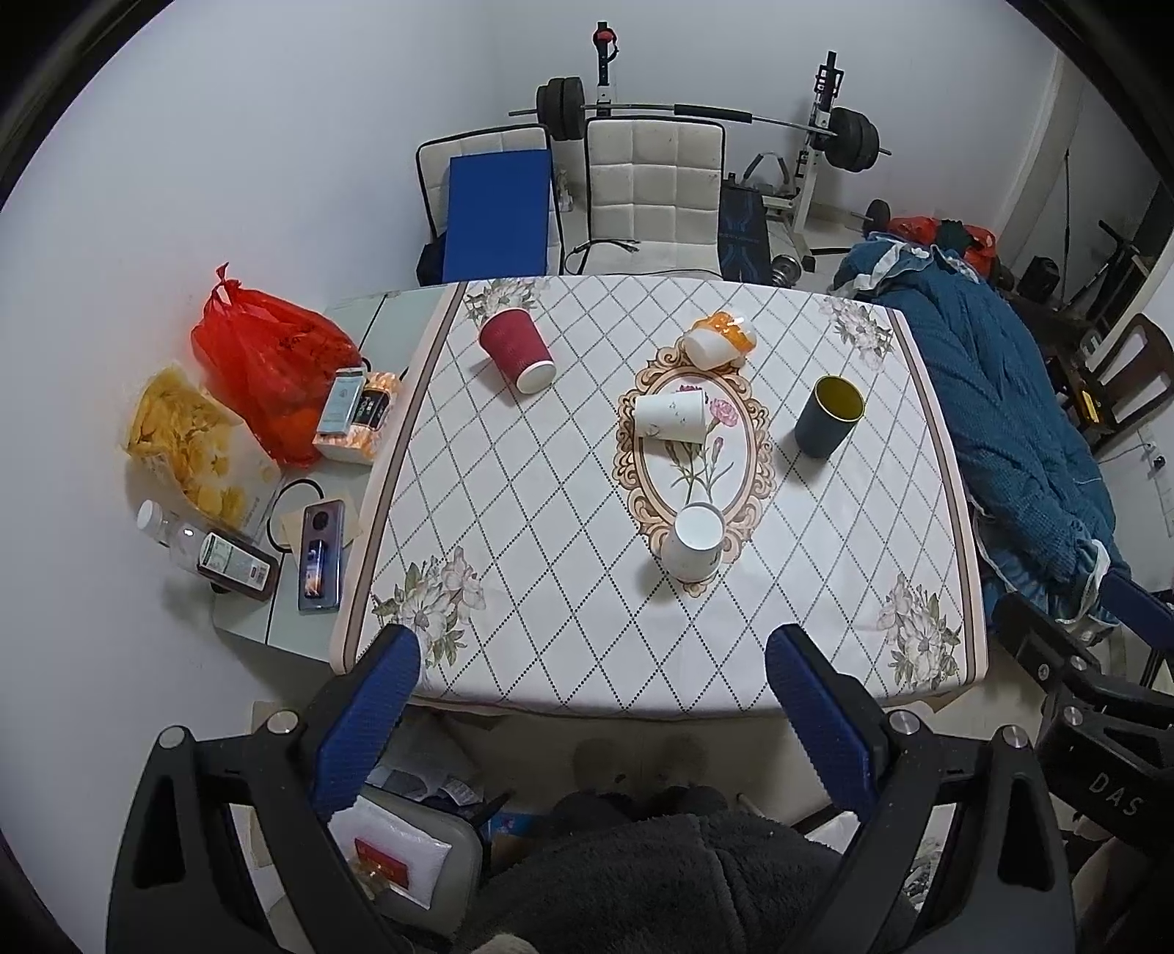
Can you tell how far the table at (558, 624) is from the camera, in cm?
51.0 cm or so.
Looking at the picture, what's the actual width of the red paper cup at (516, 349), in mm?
Roughly 78 mm.
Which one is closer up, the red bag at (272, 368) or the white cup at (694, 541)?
The white cup is in front.
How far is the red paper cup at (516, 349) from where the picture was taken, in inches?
Somewhere near 23.8 in.
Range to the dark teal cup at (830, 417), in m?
0.486 m from the camera.
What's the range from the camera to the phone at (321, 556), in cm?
The camera is 54.9 cm from the phone at (321, 556).
